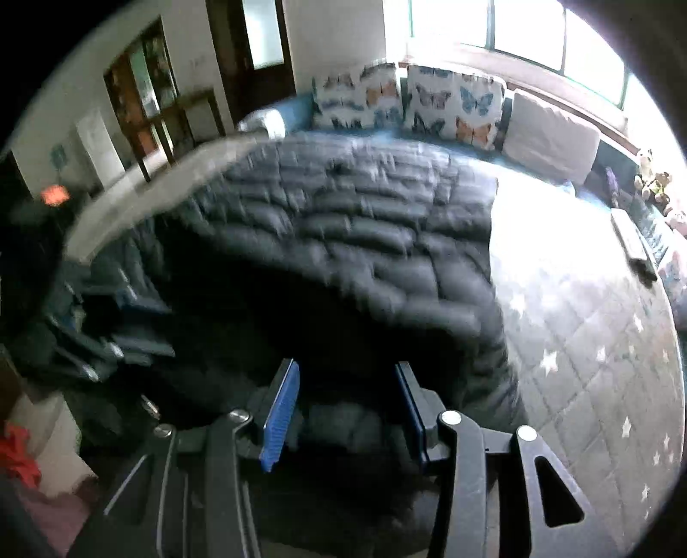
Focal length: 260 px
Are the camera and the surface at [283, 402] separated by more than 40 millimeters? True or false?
true
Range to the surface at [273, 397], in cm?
8.6 centimeters
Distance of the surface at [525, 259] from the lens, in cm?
25.8 centimeters
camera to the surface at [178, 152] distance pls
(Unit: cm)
197.8 centimeters
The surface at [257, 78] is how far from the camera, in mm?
1502 millimeters
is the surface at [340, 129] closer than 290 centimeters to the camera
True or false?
true
